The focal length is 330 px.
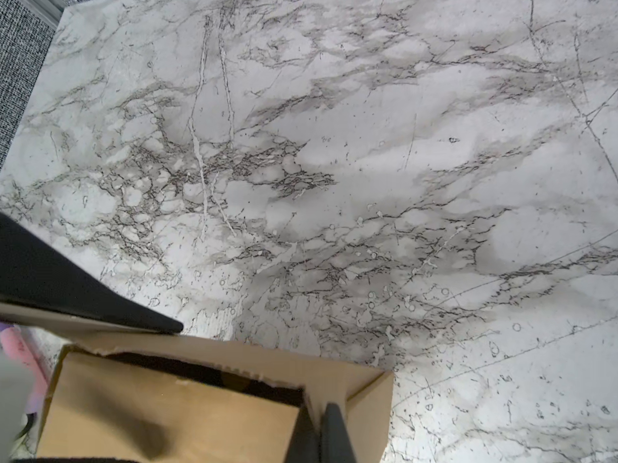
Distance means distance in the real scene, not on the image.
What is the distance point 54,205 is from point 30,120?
18.2 centimetres

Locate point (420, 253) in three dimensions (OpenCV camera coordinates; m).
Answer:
(0.094, 0.017, 0.276)

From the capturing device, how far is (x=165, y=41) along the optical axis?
482 mm

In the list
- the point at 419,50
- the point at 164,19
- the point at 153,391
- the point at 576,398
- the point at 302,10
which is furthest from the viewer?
the point at 164,19

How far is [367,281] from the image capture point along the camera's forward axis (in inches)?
11.23

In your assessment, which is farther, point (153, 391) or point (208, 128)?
point (208, 128)

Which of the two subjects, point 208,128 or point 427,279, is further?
point 208,128

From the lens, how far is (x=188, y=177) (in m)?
0.394

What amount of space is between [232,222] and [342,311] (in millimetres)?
147

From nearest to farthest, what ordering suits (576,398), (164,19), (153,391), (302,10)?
(153,391) → (576,398) → (302,10) → (164,19)

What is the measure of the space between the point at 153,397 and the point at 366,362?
172mm

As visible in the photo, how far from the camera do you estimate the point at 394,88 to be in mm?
329

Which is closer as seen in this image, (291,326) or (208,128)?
(291,326)

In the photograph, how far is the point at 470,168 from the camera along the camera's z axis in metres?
0.280

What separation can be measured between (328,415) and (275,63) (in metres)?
0.389

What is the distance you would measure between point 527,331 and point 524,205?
92mm

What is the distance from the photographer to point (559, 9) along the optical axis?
0.289m

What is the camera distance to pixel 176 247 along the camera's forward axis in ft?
1.217

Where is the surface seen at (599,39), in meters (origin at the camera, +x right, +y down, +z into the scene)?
(0.245, -0.152, 0.270)

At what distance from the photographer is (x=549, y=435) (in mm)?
214

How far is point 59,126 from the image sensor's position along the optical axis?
514 mm

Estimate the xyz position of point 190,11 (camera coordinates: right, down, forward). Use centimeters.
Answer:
(-16.6, -29.2, 48.1)

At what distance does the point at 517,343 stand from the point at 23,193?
632 millimetres
